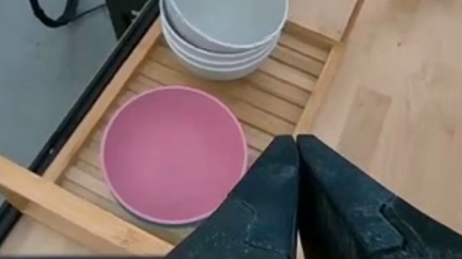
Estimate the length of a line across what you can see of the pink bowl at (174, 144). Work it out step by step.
True size: about 15.1 cm
Opposite edges: (128, 210), (214, 98)
Size in pixels = sqrt((214 - 128)^2 + (210 - 98)^2) = 141 px
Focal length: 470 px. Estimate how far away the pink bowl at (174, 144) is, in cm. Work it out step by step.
Depth = focal length * true size / size in pixels = 470 * 15.1 / 141 = 50.3 cm
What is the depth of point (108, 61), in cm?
62.2
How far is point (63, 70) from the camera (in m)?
1.559
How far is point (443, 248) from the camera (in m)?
0.056
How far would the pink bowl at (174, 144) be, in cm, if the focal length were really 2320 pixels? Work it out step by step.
Depth = focal length * true size / size in pixels = 2320 * 15.1 / 141 = 248.5 cm
